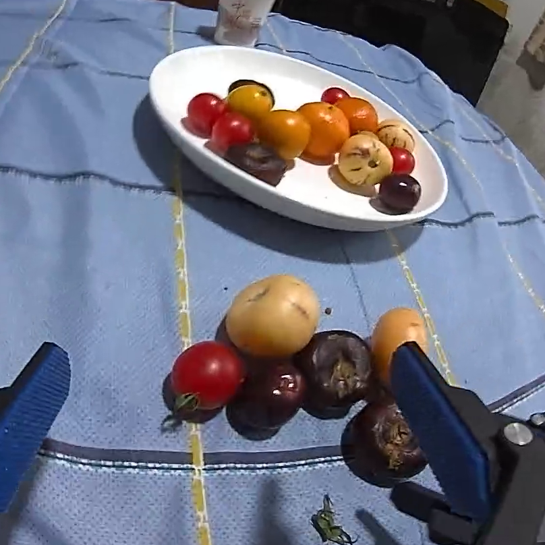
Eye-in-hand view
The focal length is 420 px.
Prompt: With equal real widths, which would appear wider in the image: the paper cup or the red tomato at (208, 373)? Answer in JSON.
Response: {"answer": "the red tomato"}

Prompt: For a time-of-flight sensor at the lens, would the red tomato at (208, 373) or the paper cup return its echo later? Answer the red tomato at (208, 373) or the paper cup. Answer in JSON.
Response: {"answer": "the paper cup"}

